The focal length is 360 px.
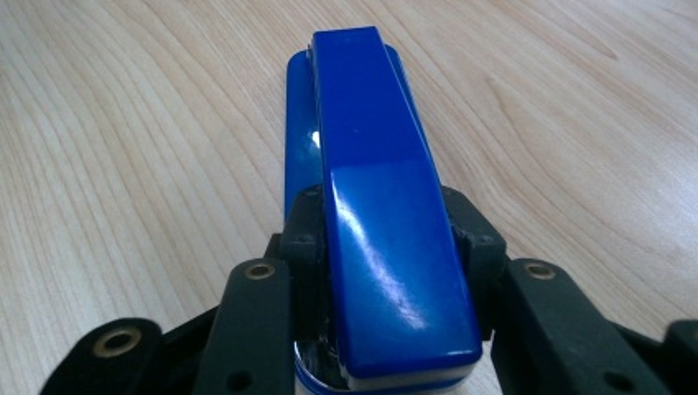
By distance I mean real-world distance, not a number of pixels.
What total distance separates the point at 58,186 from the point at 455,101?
0.538 ft

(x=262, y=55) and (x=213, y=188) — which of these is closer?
(x=213, y=188)

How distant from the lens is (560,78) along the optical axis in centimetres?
15.6

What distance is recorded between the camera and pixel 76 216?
0.133 m

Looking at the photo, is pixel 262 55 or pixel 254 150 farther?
pixel 262 55

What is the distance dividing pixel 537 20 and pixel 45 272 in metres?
0.232

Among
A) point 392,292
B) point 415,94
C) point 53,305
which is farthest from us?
point 415,94

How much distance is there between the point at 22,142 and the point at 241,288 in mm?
147

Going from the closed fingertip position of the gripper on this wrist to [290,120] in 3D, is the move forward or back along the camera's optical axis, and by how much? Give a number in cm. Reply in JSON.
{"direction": "forward", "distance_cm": 2.0}

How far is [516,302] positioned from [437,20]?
0.151 metres

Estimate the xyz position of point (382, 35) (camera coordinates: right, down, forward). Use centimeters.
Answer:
(1.7, -7.8, 16.9)

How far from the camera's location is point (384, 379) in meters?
0.065

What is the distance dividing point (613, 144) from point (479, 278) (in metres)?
0.109

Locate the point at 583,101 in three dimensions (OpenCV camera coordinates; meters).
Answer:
(0.100, -0.041, 0.151)

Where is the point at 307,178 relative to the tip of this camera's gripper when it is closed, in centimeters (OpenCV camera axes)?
(-2.2, -1.5, 0.5)

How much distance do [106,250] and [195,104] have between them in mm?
69

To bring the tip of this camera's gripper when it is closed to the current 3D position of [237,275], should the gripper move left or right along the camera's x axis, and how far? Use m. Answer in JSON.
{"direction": "left", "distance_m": 0.030}

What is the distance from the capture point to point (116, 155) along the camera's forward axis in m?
0.144

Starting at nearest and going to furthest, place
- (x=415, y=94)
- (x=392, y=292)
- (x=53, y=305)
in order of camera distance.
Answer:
(x=392, y=292) → (x=53, y=305) → (x=415, y=94)

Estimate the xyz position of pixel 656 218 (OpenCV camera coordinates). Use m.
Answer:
(0.111, 0.007, 0.128)

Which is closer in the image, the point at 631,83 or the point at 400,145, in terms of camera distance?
the point at 400,145

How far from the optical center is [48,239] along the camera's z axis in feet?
0.425

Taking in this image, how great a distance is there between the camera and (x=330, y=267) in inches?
2.94

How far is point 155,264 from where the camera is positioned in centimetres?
12.5

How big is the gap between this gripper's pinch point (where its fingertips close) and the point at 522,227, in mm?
56

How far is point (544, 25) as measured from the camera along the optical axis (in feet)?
0.558

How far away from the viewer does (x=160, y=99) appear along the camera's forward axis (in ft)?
0.512
